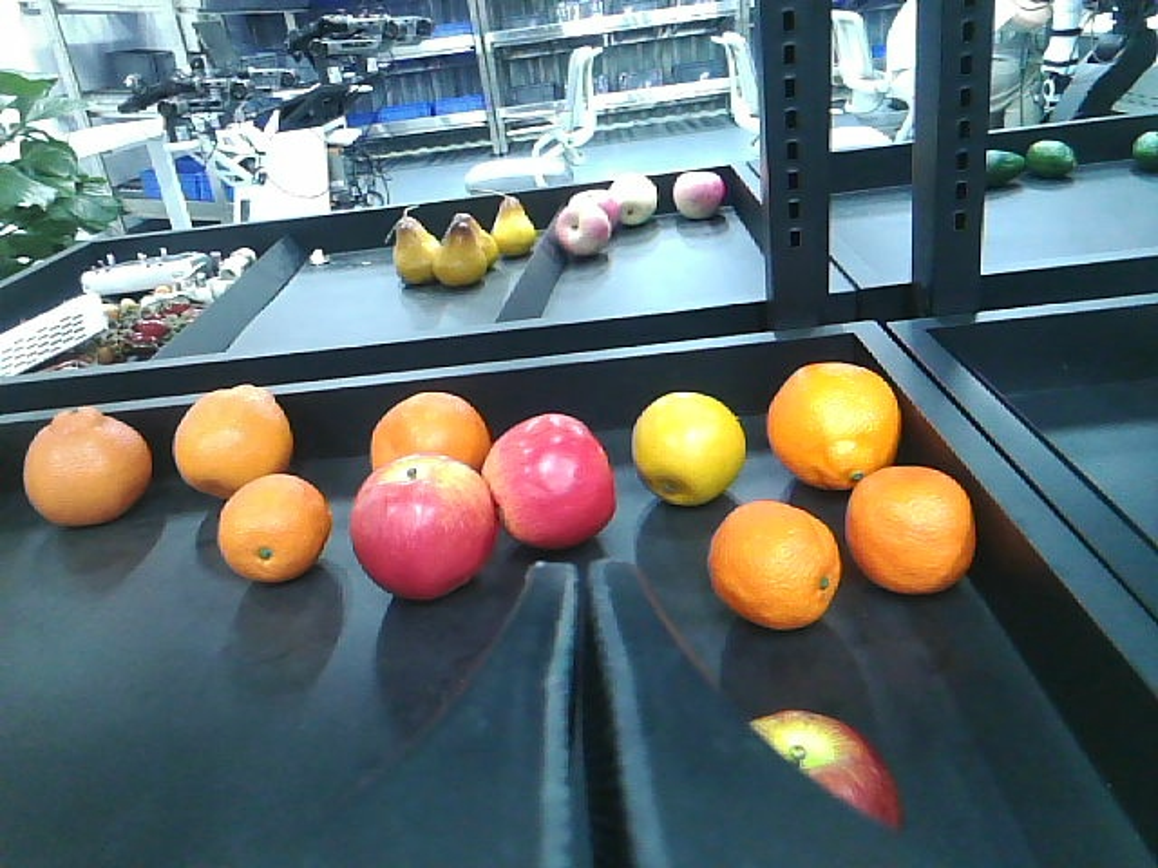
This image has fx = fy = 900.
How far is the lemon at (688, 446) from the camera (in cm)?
65.1
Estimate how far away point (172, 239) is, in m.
1.555
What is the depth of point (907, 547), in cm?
50.8
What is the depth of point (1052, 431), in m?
0.702
